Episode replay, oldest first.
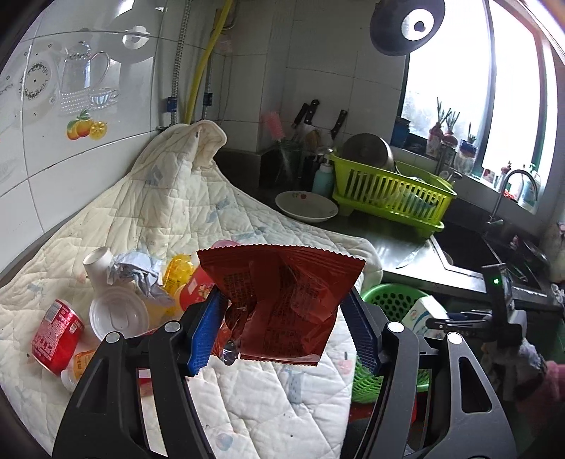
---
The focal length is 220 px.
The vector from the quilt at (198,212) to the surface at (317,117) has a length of 627 mm.
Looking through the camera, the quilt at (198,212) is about 489 mm away.
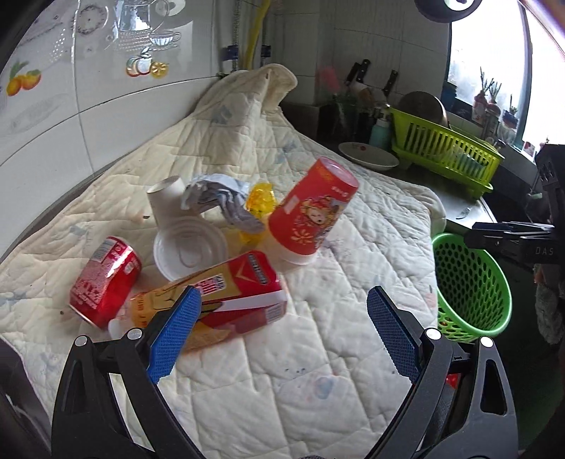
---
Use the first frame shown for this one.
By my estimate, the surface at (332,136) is 821 mm from the camera.
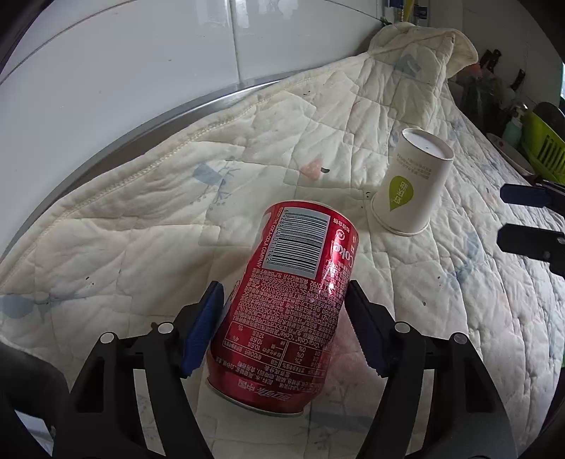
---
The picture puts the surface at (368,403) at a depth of 100 mm.
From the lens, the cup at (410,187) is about 157 mm away.
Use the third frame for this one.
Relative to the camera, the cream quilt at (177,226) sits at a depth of 157 mm.
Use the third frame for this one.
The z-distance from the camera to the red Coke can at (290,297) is 90 mm.
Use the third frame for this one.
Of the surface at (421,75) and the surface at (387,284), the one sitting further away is the surface at (421,75).
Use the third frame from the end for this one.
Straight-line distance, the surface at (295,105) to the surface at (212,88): 372 mm.
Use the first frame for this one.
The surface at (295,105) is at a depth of 807 mm.
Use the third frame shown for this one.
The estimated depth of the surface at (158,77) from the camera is 112 mm.
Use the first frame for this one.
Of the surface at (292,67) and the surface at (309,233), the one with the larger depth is the surface at (292,67).
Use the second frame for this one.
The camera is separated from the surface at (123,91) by 233 mm.
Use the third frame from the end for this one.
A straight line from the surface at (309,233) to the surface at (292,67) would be 705 mm long.
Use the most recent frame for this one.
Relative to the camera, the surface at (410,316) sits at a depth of 138 mm.
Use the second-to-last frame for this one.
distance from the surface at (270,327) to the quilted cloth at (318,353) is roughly 57 mm
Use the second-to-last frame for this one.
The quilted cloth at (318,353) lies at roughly 192 mm from the camera.
